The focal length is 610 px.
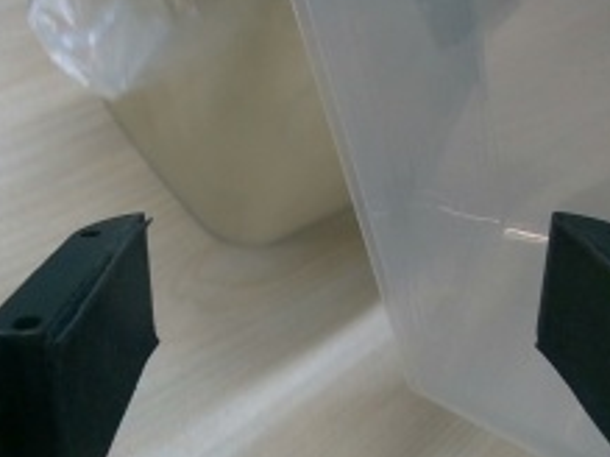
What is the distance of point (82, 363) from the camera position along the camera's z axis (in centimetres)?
7.4

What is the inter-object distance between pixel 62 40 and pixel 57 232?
0.082 meters

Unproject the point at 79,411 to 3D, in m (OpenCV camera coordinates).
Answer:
(-0.027, 0.022, 0.073)

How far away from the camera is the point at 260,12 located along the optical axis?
0.547 feet

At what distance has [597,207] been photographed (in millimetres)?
116

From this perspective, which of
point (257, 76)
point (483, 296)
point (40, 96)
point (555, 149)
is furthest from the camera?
point (40, 96)

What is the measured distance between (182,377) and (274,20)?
5.32 inches

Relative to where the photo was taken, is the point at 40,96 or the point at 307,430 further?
the point at 40,96

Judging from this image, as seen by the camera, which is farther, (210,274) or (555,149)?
(210,274)

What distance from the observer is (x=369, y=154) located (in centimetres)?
16.4

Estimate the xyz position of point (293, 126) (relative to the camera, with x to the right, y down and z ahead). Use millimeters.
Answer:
(-4, -37, 217)

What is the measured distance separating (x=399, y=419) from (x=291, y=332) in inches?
2.13

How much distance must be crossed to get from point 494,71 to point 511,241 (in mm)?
52

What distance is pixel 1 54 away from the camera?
1.058 ft

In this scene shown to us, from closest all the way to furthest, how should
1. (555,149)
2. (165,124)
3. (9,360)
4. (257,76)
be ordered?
(9,360) → (555,149) → (257,76) → (165,124)

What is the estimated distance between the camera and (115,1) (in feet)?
0.713

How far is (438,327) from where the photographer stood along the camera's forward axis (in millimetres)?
188

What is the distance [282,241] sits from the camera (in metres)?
0.276

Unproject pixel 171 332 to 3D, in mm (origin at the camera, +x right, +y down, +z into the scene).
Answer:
(-53, 41, 240)

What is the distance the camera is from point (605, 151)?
0.333 ft

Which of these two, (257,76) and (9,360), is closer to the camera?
(9,360)

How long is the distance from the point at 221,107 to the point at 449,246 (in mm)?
93
